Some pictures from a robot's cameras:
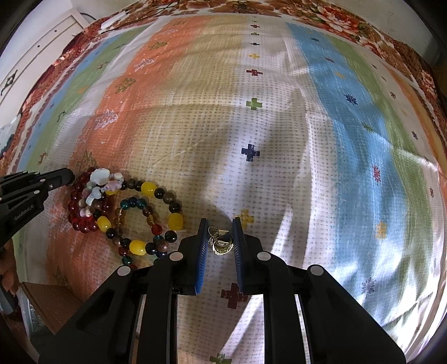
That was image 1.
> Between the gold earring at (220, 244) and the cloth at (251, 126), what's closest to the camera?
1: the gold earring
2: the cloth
1
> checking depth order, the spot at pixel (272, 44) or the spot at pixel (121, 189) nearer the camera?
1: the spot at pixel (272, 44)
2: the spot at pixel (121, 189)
2
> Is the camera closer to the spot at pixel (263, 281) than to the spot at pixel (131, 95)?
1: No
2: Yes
2
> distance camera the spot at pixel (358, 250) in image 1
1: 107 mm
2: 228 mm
1
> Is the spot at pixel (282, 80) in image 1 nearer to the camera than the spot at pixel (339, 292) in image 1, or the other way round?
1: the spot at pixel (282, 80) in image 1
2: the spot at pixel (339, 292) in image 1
2
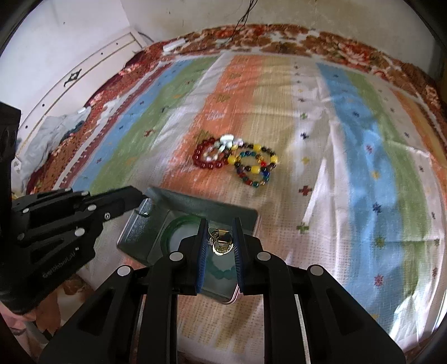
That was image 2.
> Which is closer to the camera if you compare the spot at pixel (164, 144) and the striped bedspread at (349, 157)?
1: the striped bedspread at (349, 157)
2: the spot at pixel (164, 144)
1
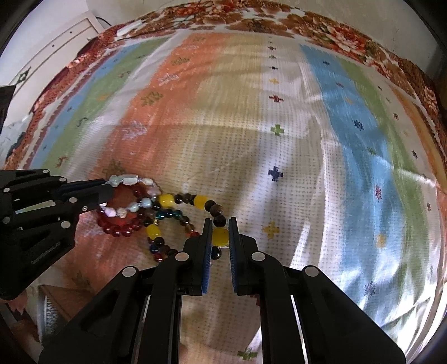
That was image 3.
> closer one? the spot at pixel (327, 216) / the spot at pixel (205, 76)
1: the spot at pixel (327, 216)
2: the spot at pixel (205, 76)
1
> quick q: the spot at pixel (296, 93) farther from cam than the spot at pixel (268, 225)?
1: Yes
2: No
1
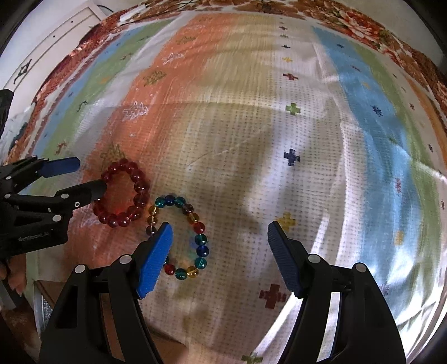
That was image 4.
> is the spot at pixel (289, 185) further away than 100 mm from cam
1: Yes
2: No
1
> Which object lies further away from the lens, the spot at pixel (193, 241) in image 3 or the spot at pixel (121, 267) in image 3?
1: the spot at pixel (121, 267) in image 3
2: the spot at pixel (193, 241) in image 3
1
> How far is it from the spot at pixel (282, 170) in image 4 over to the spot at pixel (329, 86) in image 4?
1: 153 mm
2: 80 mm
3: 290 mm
1
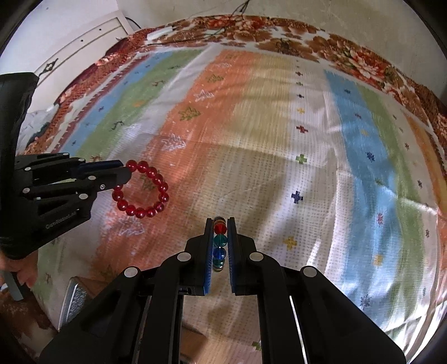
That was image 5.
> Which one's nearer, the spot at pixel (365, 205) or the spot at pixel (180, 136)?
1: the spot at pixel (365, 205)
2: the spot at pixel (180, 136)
1
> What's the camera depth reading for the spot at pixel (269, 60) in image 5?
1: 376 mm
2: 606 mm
1
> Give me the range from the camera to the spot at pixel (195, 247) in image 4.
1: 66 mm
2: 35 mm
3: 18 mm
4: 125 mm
4
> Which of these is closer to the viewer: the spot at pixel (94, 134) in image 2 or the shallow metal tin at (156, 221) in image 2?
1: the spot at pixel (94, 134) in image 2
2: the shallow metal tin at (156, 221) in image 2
2
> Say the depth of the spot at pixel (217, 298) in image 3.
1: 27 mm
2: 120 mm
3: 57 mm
2
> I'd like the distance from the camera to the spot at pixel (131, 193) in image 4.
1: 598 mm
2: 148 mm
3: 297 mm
2
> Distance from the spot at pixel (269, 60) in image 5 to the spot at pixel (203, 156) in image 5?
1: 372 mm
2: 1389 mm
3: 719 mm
1
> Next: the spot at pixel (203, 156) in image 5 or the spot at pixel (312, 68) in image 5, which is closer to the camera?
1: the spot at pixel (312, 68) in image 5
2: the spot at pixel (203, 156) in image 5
2
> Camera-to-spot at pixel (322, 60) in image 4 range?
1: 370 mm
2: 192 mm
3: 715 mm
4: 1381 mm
2
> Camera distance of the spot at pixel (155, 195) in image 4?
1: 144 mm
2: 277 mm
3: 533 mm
1
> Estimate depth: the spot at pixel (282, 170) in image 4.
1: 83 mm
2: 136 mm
2
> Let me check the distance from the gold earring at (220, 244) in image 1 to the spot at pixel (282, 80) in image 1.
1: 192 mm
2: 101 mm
1
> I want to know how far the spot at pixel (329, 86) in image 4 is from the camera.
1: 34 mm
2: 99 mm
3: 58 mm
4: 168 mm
4
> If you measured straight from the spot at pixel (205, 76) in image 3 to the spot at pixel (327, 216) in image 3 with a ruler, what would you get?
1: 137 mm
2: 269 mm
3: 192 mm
2
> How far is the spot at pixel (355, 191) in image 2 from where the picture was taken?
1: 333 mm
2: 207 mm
2
